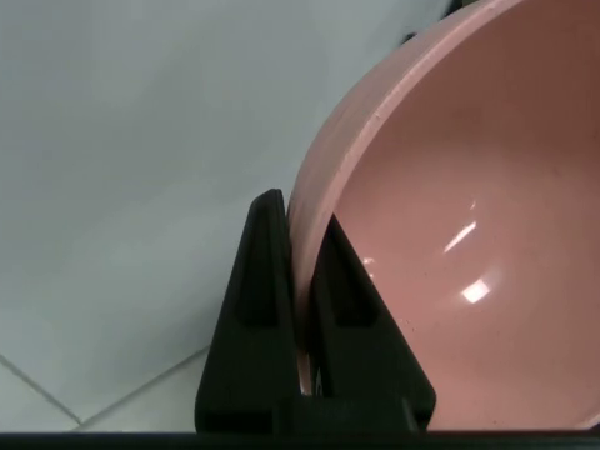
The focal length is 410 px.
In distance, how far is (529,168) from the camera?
0.172 metres

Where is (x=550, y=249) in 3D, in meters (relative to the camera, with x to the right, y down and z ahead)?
(0.104, 0.010, 0.180)

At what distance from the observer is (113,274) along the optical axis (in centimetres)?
27.2

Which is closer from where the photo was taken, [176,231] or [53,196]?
[53,196]

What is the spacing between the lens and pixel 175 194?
0.251 metres

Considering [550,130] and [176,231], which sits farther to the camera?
[176,231]

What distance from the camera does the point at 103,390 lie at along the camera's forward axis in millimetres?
437

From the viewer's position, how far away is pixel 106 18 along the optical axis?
141mm

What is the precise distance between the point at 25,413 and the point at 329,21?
0.412 m

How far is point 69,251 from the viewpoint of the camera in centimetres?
22.4

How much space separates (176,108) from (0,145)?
0.078m

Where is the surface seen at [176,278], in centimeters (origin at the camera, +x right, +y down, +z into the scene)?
(-10.4, 4.5, 34.1)

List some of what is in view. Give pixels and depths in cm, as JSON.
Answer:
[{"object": "pink bowl", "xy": [476, 238], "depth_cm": 18.2}]

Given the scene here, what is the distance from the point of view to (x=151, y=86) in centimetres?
17.7

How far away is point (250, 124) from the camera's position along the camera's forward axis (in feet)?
0.795

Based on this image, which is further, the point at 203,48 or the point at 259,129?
the point at 259,129

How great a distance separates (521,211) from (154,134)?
170 mm

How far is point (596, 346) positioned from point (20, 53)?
0.238 m
